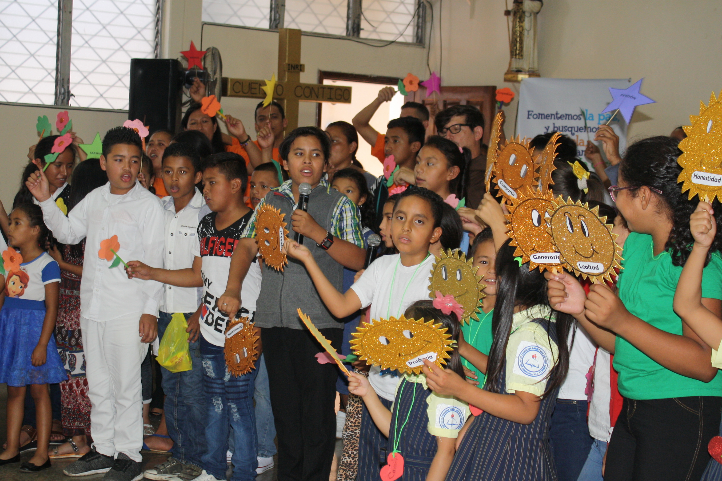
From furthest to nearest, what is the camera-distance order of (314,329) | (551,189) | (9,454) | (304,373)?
(9,454)
(304,373)
(551,189)
(314,329)

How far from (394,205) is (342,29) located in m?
5.75

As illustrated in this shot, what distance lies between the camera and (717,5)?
5981 mm

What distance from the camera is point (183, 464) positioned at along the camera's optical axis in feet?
11.3

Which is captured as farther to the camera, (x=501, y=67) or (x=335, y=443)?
(x=501, y=67)

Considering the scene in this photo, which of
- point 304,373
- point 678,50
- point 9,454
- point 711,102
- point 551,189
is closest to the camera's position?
point 711,102

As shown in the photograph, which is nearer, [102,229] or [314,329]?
[314,329]

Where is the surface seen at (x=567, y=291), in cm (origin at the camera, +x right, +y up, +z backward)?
(47, -12, -177)

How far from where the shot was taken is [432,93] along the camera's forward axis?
21.0 ft

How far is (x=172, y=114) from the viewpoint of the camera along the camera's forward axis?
18.7 ft

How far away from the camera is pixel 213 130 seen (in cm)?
502

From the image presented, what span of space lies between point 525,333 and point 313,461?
1350mm

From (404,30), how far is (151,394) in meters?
5.33

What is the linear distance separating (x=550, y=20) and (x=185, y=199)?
467 centimetres

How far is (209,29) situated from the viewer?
23.4 feet

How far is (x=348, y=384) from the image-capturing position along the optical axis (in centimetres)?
279

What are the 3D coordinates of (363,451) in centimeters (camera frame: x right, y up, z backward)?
(1, -68, -249)

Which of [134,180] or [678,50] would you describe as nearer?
[134,180]

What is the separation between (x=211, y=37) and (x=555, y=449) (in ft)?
19.0

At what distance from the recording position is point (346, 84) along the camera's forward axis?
26.4 feet

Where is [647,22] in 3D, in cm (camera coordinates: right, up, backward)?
(231, 176, -639)

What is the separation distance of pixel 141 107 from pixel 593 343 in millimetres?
4294

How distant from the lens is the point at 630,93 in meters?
3.19
